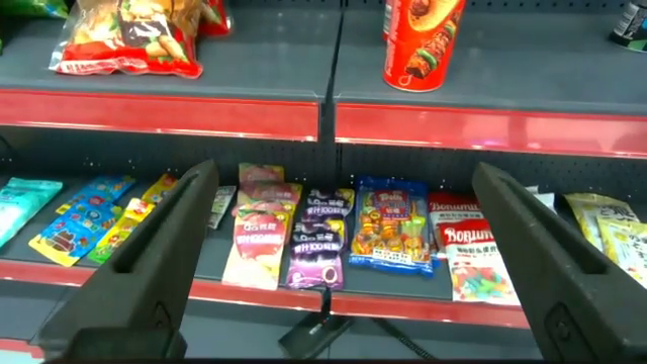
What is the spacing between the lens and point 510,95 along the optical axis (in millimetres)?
337

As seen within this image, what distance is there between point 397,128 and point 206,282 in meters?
0.491

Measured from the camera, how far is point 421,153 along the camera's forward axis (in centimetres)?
73.7

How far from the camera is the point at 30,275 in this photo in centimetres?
72.5

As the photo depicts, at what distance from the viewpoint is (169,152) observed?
802 millimetres

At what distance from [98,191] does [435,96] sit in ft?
2.578

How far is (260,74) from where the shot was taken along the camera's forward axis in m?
0.376

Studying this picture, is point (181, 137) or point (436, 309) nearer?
point (436, 309)

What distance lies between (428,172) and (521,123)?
1.476 ft

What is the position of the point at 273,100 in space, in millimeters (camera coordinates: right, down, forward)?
(-52, -90, 339)

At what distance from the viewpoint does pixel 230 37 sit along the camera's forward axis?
18.21 inches

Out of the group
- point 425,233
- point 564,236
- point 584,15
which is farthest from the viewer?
point 425,233

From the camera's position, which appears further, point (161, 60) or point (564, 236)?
point (161, 60)

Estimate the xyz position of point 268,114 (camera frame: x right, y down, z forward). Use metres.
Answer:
(-0.058, -0.077, 0.343)

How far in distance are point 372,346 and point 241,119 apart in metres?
0.793

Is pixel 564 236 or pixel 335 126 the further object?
pixel 335 126

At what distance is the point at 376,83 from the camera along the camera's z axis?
35.7cm

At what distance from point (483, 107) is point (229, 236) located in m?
0.559

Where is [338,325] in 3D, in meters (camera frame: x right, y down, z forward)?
(0.038, 0.379, 0.923)

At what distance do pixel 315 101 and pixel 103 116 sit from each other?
24.0cm

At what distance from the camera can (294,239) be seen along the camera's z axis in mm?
689

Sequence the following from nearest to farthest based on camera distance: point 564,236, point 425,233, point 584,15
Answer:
1. point 564,236
2. point 584,15
3. point 425,233

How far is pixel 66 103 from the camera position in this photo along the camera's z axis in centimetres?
36.8
